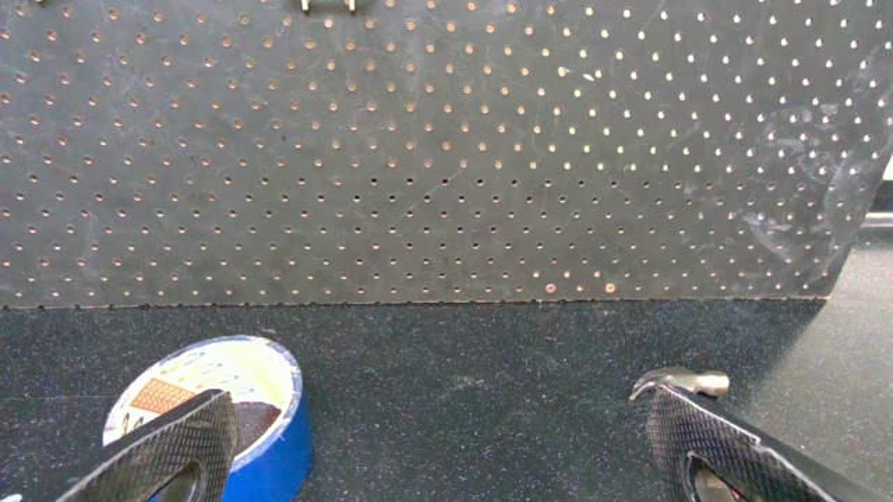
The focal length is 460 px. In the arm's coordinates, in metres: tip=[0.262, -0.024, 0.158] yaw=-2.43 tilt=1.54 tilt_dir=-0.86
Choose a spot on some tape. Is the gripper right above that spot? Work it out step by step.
Tape: at (285, 453)
Going straight down, the gripper lands: below the picture
Error right in the picture ≈ -0.071 m
Error up in the picture ≈ 0.066 m
Picture right, in the arm's axes = (cos(yaw), sin(yaw)) = (cos(-2.43), sin(-2.43)) = (-0.757, -0.653)
Picture up, in the arm's axes = (-sin(yaw), cos(yaw)) = (0.653, -0.757)
Move = error right * picture right + error up * picture up = -0.071 * (-0.757, -0.653) + 0.066 * (0.653, -0.757) = (0.097, -0.004) m
Target = tip + move = (0.262, -0.024) + (0.097, -0.004) = (0.359, -0.028) m
Distance to move = sqrt(0.097^2 + (-0.004)^2) = 0.097 m
Lined up (within 0.02 m)? 0.097 >= 0.02, so no
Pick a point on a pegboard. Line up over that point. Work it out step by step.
Pegboard: at (447, 154)
Going straight down, the gripper lands: below the picture
Error right in the picture ≈ -0.001 m
Error up in the picture ≈ 0.242 m
Picture right, in the arm's axes = (cos(yaw), sin(yaw)) = (cos(-2.43), sin(-2.43)) = (-0.757, -0.653)
Picture up, in the arm's axes = (-sin(yaw), cos(yaw)) = (0.653, -0.757)
Move = error right * picture right + error up * picture up = -0.001 * (-0.757, -0.653) + 0.242 * (0.653, -0.757) = (0.159, -0.183) m
Target = tip + move = (0.262, -0.024) + (0.159, -0.183) = (0.421, -0.207) m
Distance to move = sqrt(0.159^2 + (-0.183)^2) = 0.242 m
Lined up to begin with (within 0.02 m)? 0.242 >= 0.02, so no
